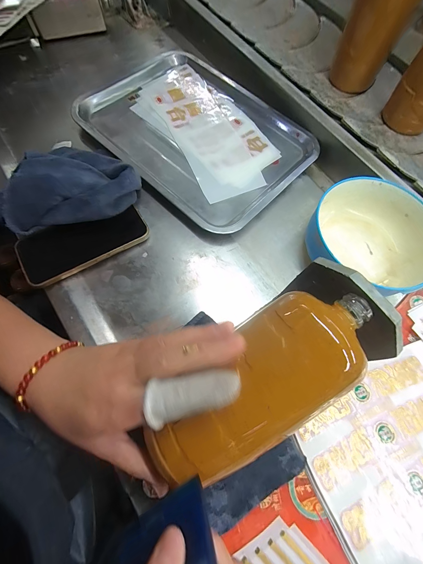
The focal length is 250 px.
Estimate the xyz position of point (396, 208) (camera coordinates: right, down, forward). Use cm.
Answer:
(25.9, -10.2, 35.4)

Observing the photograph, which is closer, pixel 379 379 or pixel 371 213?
pixel 379 379

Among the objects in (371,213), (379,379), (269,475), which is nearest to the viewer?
(269,475)

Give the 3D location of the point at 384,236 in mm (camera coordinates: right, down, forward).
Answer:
(256, -68, 375)

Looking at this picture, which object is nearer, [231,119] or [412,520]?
[412,520]

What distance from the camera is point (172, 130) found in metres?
0.431

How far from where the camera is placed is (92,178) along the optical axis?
1.070ft

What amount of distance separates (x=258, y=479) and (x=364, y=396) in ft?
0.495

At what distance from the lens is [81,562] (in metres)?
0.227

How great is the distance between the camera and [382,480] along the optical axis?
25.7 cm

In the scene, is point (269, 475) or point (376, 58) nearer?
point (269, 475)

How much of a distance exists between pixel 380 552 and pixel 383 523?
0.076ft

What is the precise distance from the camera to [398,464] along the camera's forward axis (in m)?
0.262

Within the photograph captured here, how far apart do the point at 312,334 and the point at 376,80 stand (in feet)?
1.811

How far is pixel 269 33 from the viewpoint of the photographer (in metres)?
0.509

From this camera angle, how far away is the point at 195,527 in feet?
0.484

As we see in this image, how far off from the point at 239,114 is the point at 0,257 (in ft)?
2.803

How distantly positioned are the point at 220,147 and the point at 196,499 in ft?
1.463

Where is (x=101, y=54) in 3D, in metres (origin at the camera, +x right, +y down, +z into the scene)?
(-0.225, -0.466, 0.517)

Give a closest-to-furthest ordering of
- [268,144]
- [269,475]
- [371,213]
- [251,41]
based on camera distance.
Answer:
[269,475] < [371,213] < [268,144] < [251,41]

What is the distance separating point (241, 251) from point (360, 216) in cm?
19.3

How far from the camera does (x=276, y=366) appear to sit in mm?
166

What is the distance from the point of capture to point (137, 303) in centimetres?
31.7
